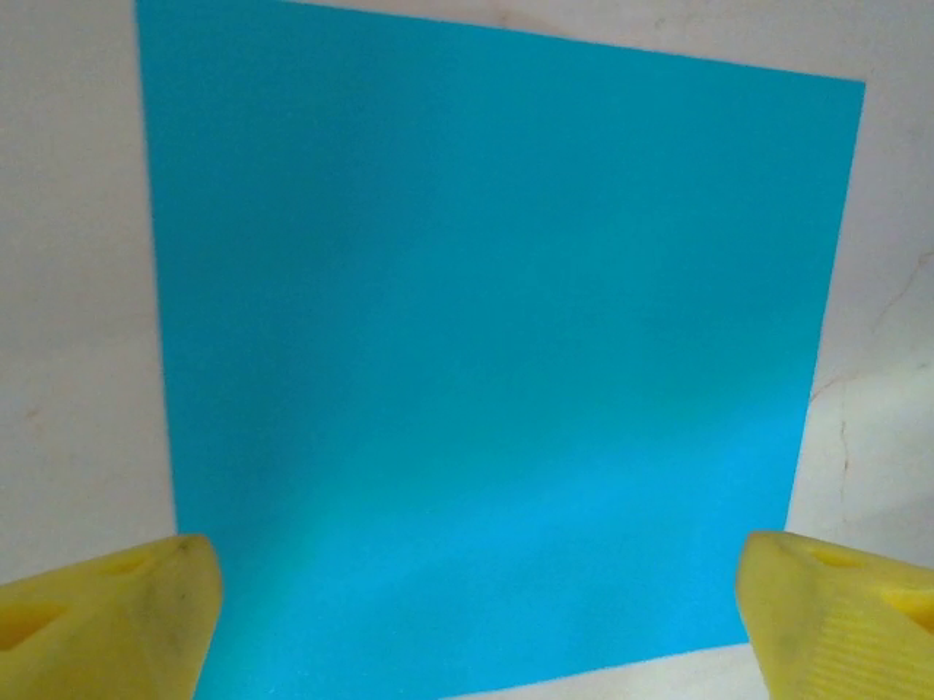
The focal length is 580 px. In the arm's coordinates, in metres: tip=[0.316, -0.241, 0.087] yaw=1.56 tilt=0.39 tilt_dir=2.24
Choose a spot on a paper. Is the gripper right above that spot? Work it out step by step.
Paper: at (493, 283)
Where the gripper would land: (400, 426)
Gap right in the image ≈ 0.027 m
Gap up in the image ≈ 0.038 m
Image right, in the arm's axes = (cos(yaw), sin(yaw)) = (cos(1.56), sin(1.56)) = (0.011, 1.000)
Image up, in the arm's axes = (-sin(yaw), cos(yaw)) = (-1.000, 0.011)
Move = gap right × image right + gap up × image up = 0.027 × (0.011, 1.000) + 0.038 × (-1.000, 0.011) = (-0.038, 0.027) m
New position = tip + move = (0.316, -0.241) + (-0.038, 0.027) = (0.278, -0.214) m
Length of the move = √((-0.038)² + 0.027²) = 0.047 m
Lined up (within 0.02 m)? 0.047 ≥ 0.02, so no
